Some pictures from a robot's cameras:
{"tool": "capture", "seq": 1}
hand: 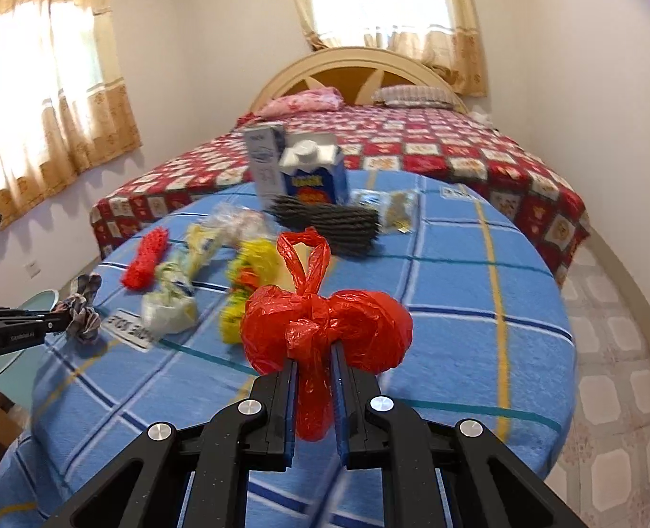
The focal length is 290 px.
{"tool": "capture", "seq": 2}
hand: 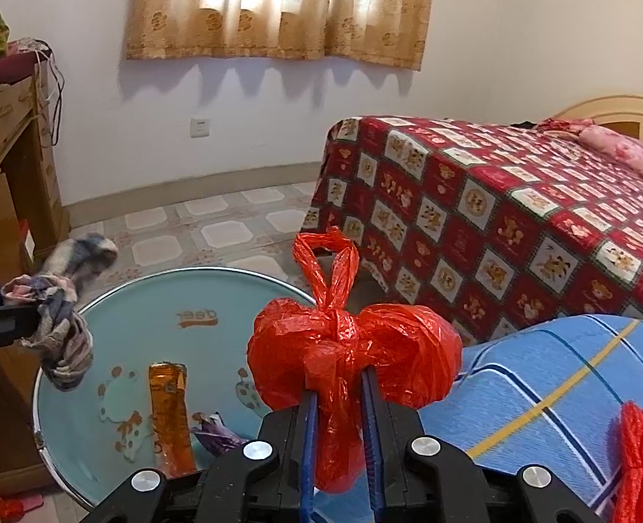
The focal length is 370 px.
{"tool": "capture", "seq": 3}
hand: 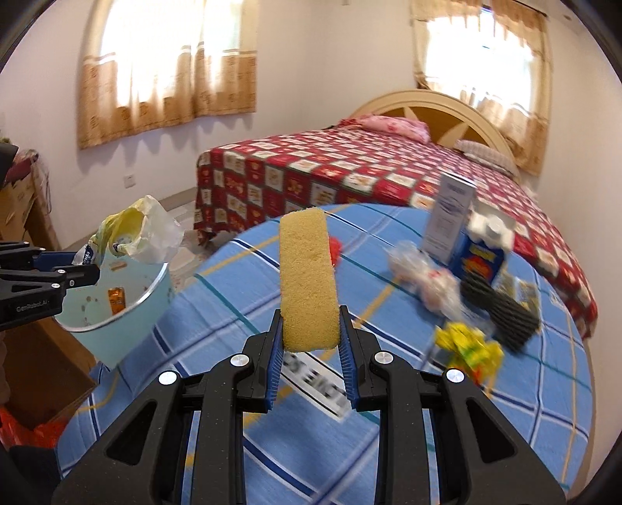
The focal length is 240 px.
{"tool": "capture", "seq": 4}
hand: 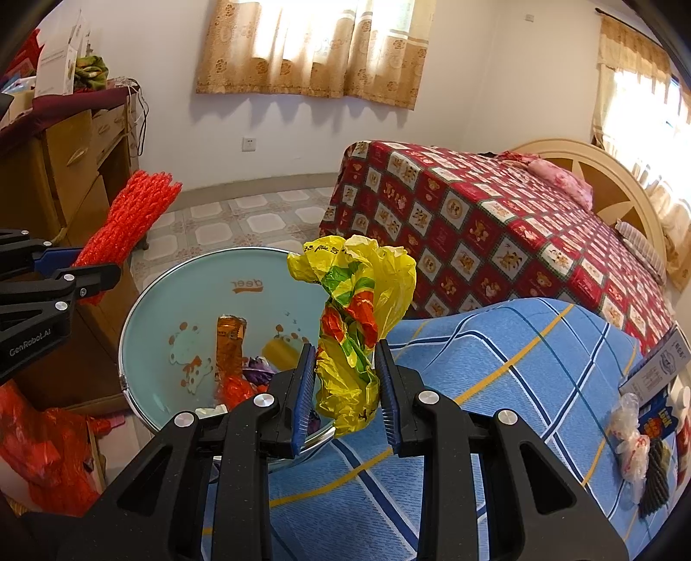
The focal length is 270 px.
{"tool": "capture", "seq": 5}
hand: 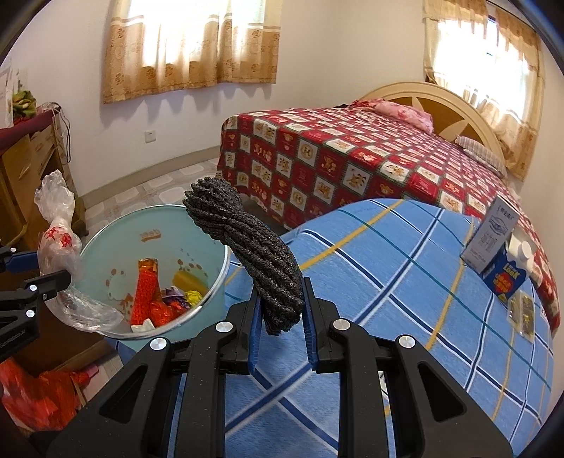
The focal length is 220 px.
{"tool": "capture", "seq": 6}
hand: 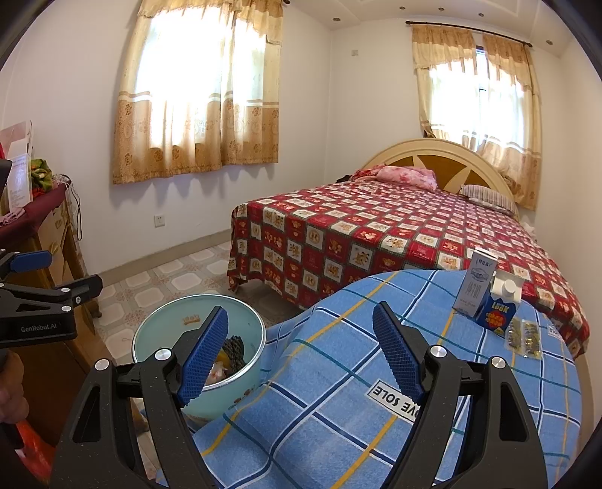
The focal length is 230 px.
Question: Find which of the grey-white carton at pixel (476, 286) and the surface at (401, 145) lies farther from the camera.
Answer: The surface at (401, 145).

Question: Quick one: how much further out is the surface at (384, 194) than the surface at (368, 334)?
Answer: Approx. 1224 millimeters.

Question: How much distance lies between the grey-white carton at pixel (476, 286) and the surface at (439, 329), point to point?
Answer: Approx. 117 millimeters.

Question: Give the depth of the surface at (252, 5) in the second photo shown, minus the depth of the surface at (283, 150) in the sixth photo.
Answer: -1079 millimeters.

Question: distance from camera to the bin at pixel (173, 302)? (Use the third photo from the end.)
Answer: Approx. 242 millimeters.

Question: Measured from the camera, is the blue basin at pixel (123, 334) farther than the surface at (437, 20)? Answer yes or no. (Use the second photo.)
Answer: No.

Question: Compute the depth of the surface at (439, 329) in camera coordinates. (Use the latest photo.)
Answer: Approx. 331 millimeters.

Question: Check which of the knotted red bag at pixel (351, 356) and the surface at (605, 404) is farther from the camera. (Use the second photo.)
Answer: The surface at (605, 404).

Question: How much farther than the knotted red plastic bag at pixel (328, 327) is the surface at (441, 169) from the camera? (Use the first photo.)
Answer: Approx. 443 millimeters.

